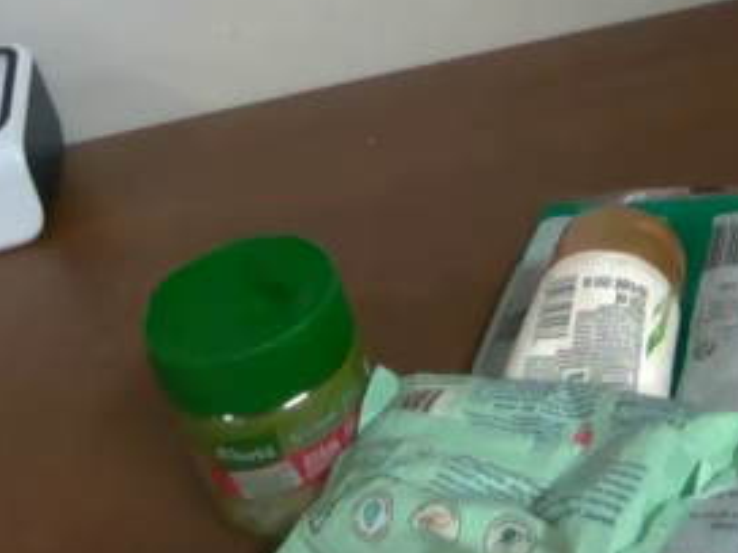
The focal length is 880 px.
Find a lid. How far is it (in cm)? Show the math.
Pixel: (250, 321)
Endpoints: (152, 363), (342, 292)
Apparent size = sqrt((342 - 152)^2 + (363 - 292)^2) = 203 px
True size ≈ 6.1 cm
Depth = focal length * true size / apparent size = 880 * 6.1 / 203 = 26.4 cm
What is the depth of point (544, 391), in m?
0.24
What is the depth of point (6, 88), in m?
0.54
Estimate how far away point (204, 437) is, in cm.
27.2
